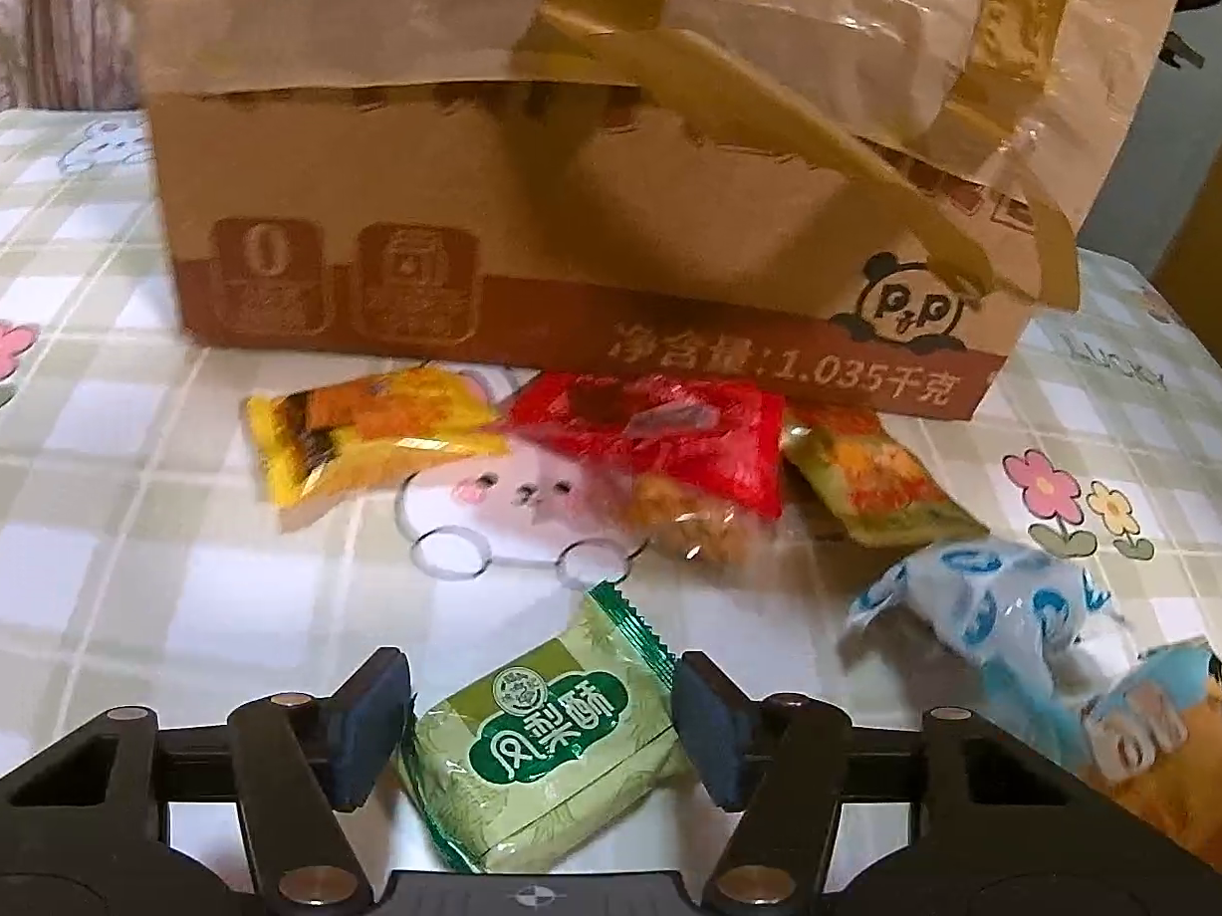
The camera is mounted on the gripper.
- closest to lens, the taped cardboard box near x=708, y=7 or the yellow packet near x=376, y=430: taped cardboard box
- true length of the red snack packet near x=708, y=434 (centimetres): 8
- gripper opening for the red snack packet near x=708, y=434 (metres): 0.03
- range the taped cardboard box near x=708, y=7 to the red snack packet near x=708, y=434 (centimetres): 12
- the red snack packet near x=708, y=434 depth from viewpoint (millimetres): 207
